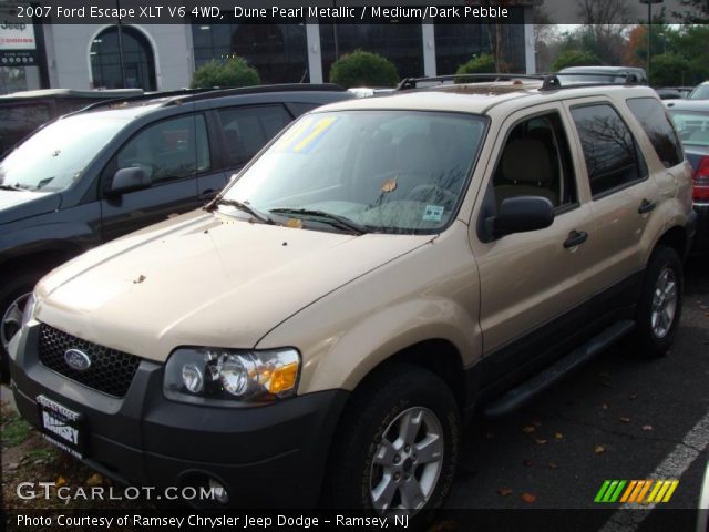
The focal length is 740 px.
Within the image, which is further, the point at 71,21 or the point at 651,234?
the point at 71,21

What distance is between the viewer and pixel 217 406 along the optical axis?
8.57ft

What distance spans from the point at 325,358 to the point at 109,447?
0.90 metres

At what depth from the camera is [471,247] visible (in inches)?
132

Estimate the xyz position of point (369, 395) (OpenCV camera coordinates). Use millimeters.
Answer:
(58, 499, 2855)

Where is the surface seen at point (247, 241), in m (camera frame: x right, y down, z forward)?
(-0.50, -0.12, 3.48)

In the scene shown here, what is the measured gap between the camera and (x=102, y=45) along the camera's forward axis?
153 ft

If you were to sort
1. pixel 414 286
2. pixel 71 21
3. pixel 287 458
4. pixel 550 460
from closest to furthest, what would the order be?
pixel 287 458, pixel 414 286, pixel 550 460, pixel 71 21

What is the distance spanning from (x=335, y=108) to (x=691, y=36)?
54.7 meters

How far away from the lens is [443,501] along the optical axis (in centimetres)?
325

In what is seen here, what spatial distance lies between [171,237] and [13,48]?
41052mm

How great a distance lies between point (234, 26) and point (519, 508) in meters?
48.5

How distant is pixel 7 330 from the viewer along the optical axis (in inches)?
194

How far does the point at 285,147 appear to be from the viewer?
436cm

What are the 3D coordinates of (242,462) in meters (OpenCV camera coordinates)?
(-0.39, 0.68, 2.57)

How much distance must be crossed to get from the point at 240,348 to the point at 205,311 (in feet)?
0.80

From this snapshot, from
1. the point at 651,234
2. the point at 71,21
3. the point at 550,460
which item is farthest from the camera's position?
the point at 71,21

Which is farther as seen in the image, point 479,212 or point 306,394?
point 479,212

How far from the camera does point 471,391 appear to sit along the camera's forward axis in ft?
11.1

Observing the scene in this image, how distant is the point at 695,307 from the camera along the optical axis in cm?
640

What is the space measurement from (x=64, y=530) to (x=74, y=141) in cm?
345

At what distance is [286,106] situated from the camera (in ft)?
22.0

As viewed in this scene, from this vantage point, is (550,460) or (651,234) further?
(651,234)
